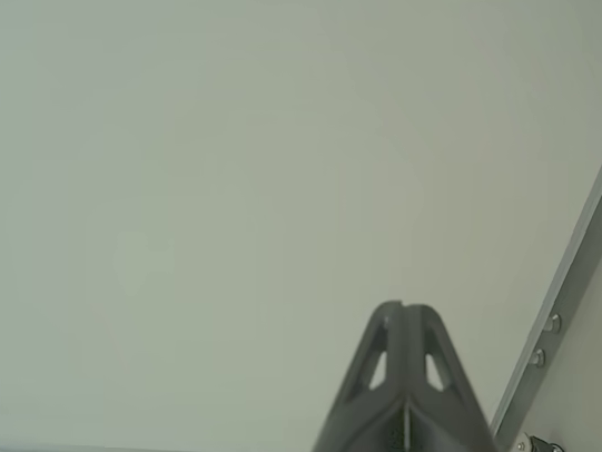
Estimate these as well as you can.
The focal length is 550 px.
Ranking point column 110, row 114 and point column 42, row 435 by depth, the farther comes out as point column 42, row 435.
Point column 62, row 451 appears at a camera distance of 108 centimeters.
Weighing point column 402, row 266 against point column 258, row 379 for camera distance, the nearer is point column 402, row 266.
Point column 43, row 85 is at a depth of 75 centimeters.
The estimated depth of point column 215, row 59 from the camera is 73 centimeters.
